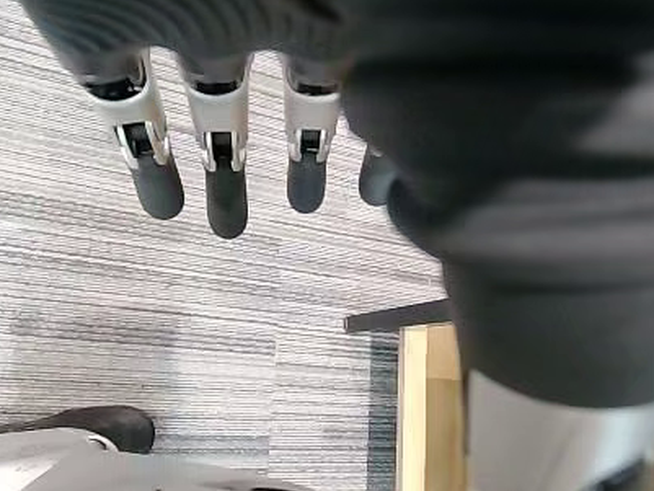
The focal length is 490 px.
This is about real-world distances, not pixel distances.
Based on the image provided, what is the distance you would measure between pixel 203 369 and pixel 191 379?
17 mm

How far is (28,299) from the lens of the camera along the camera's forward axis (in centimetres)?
47.1

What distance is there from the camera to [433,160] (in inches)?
2.31

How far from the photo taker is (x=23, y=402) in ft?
1.48

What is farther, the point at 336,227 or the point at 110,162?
the point at 336,227

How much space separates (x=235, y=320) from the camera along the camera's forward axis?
57.3 cm

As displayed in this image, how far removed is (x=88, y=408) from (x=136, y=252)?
0.18 meters

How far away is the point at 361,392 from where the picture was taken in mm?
636

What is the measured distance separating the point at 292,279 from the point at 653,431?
22.18 inches

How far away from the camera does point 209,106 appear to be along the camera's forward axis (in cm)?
13.5

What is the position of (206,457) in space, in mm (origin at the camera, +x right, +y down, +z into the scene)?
(-137, 240, 525)

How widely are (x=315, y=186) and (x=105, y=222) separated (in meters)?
0.41

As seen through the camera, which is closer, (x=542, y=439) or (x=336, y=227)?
(x=542, y=439)

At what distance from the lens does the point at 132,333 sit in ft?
1.69

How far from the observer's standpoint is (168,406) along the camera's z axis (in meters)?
0.52

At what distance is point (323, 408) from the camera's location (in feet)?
1.99

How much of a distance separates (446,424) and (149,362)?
1.111 feet

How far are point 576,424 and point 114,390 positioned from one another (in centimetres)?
51.9

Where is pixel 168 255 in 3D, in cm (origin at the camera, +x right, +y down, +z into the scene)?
(-18.4, 1.1, 54.9)

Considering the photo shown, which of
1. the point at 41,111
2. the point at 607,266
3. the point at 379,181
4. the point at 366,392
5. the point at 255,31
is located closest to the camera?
the point at 607,266

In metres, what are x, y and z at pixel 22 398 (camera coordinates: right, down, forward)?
(-0.307, 0.154, 0.450)

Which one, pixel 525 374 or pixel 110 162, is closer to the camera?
pixel 525 374

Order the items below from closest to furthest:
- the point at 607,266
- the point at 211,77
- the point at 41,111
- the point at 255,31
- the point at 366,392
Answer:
the point at 607,266
the point at 255,31
the point at 211,77
the point at 41,111
the point at 366,392
